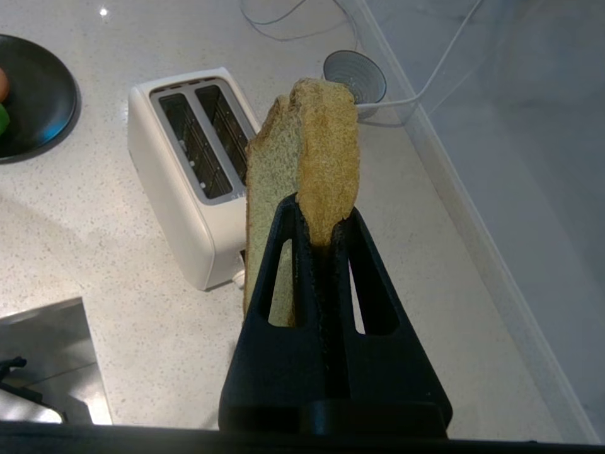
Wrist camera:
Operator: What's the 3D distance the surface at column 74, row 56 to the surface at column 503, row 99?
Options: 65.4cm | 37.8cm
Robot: 65.4cm
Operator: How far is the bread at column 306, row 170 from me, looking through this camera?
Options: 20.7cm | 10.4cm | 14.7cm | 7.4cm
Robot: 10.4cm
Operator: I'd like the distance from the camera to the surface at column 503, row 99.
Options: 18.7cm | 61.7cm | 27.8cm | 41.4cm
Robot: 61.7cm
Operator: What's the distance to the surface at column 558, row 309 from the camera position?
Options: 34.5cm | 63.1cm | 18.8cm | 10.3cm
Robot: 63.1cm
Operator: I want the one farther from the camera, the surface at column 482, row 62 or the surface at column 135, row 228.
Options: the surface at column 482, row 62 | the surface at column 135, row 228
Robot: the surface at column 482, row 62
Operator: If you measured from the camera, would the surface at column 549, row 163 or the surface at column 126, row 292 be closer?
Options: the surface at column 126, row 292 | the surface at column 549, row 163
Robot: the surface at column 126, row 292
